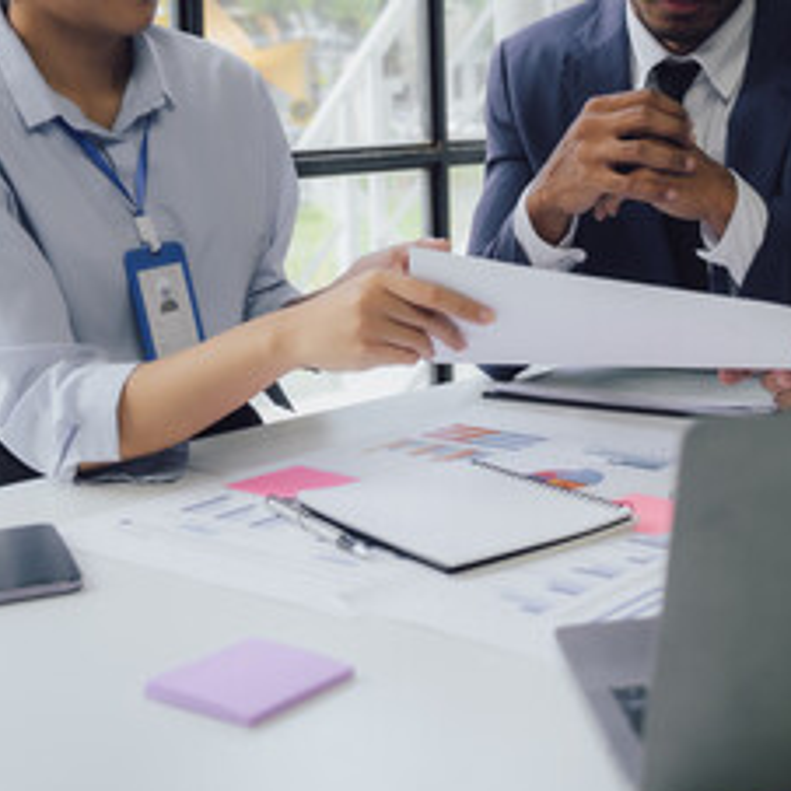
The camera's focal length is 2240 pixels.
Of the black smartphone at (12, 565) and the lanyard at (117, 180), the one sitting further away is the lanyard.
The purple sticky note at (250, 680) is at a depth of 1.13 metres.
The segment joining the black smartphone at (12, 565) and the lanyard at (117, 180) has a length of 0.58 metres.
